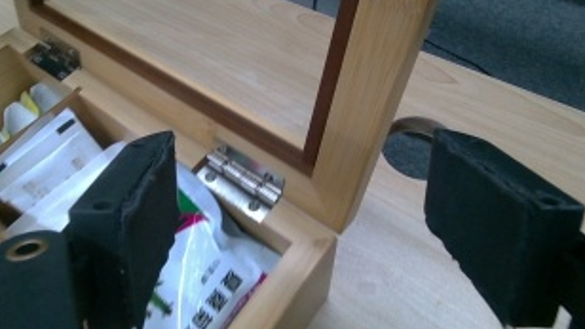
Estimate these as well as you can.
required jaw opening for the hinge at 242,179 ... 2.0 cm
